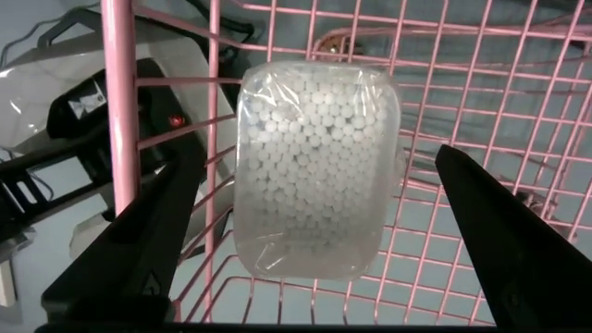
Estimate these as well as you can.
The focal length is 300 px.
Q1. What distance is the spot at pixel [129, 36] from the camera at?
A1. Estimated at 10.9 centimetres.

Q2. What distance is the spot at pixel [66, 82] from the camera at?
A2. Estimated at 61.9 centimetres.

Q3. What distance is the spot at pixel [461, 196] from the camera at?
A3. Estimated at 11.3 centimetres.

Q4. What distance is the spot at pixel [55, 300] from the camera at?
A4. Estimated at 6.1 centimetres.

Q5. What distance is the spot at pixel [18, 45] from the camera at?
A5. Estimated at 94.0 centimetres.

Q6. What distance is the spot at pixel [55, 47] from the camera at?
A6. Estimated at 61.7 centimetres.

